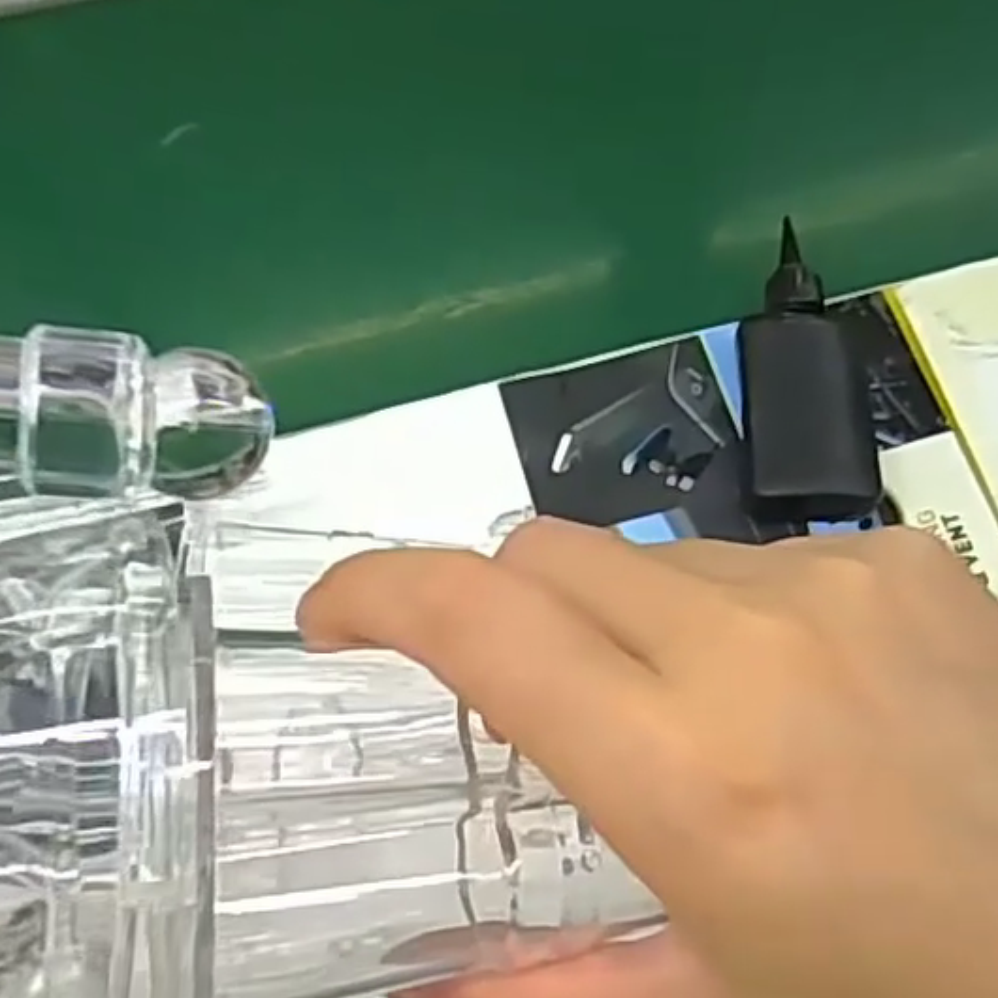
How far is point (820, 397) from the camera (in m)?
0.477
